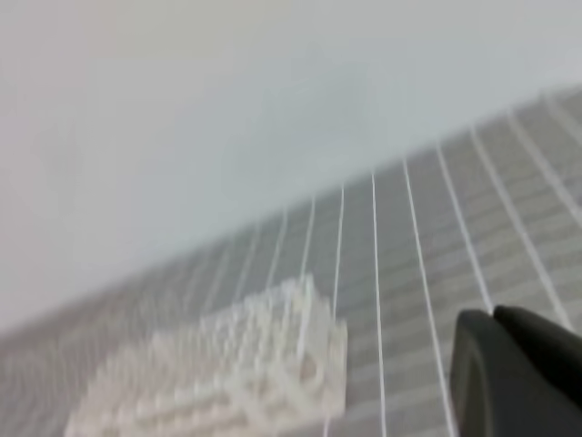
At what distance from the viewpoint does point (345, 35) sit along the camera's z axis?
703 mm

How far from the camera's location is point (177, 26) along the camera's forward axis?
0.720 meters

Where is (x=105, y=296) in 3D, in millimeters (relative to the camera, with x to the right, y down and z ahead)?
(-287, 102, 910)

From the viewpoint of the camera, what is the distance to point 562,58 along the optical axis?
690mm

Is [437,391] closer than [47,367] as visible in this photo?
Yes

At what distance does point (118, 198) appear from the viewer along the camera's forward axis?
880mm

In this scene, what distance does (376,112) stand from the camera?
2.479 ft

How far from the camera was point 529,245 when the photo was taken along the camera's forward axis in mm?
471

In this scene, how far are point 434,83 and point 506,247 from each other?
1.045 ft

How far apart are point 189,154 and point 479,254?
1.550 ft

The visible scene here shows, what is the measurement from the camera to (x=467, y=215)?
554 mm

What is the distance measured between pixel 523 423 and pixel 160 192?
82.7 centimetres

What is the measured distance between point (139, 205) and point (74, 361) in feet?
0.842

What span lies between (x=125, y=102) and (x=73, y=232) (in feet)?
0.866

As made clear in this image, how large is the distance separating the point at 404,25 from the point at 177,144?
352 mm

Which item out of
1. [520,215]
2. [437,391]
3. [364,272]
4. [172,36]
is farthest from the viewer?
[172,36]

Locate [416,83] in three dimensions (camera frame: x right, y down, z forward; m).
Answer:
(0.177, -0.197, 0.728)

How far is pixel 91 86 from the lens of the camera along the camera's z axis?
778mm

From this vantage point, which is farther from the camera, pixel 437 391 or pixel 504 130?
pixel 504 130

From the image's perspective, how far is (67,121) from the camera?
813 millimetres

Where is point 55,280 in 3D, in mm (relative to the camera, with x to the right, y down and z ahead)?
(-401, 83, 991)

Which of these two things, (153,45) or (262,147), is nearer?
(153,45)

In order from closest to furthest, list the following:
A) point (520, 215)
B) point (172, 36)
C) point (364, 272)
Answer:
1. point (520, 215)
2. point (364, 272)
3. point (172, 36)
